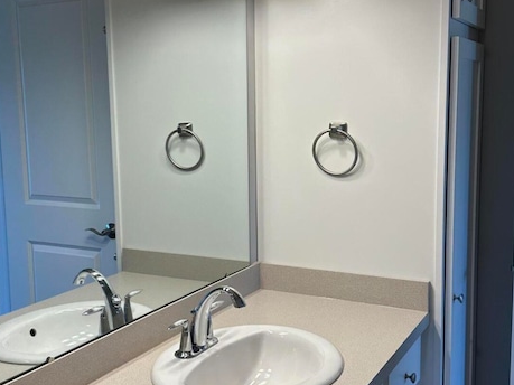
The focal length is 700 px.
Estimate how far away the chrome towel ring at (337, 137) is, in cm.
212.7
